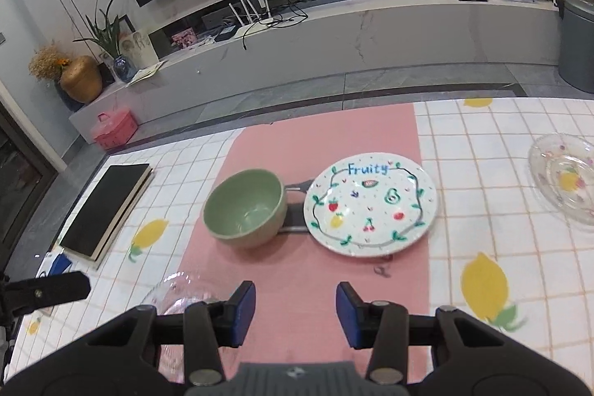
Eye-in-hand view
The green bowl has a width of 95 mm.
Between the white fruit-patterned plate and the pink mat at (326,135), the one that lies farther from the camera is the pink mat.
